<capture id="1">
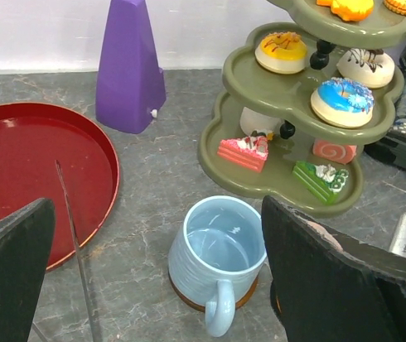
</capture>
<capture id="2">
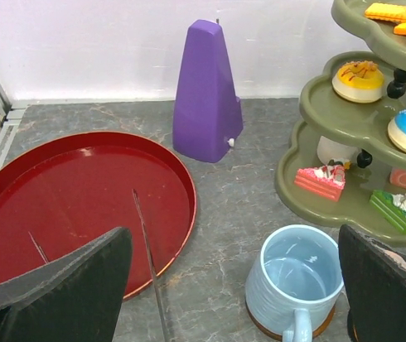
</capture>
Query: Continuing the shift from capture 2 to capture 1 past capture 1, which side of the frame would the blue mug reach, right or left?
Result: left
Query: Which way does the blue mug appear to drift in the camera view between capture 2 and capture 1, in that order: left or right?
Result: left
